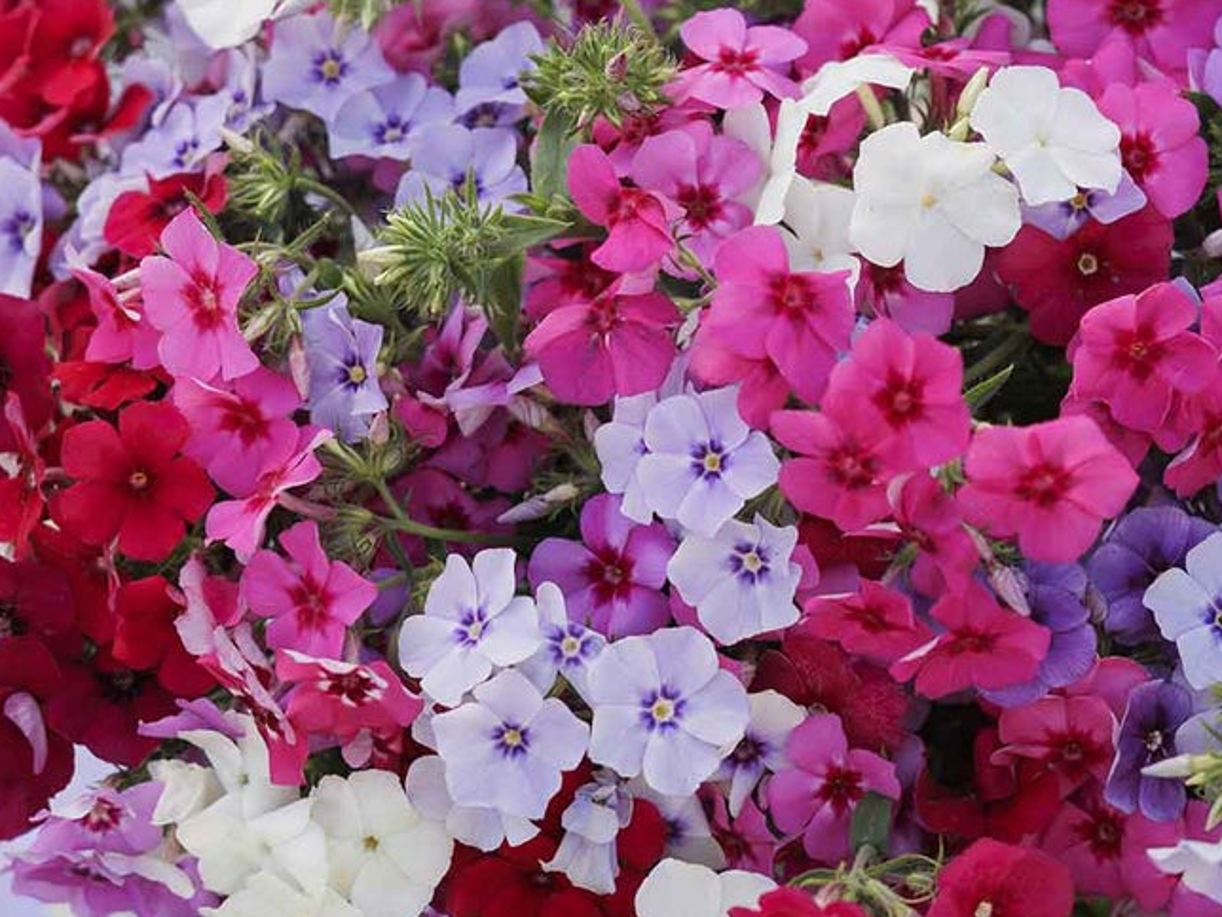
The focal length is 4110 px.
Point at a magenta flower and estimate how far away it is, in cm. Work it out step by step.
Pixel: (196, 302)
Endpoints: (183, 211), (209, 378)
Span in the image = √((209 - 183)² + (378 - 211)²) = 169 px
Actual span ≈ 2.5 cm
Depth = focal length · actual span / span in the image = 4110 · 2.5 / 169 = 60.8 cm
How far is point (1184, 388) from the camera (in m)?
0.597
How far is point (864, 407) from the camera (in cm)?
58.5
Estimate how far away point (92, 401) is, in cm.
61.4
